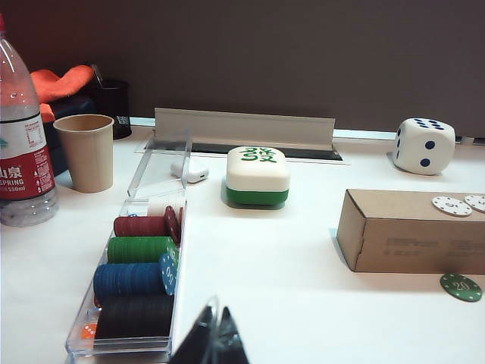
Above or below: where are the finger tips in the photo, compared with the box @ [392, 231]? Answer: below
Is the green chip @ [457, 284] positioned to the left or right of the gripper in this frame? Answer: right
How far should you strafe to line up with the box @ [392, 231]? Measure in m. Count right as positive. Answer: 0.15
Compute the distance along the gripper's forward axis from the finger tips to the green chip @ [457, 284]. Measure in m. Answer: 0.20
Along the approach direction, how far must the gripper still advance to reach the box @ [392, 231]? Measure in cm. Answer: 22
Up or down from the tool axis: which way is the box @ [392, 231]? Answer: down
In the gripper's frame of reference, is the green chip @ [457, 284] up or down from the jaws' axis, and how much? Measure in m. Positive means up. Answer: -0.18
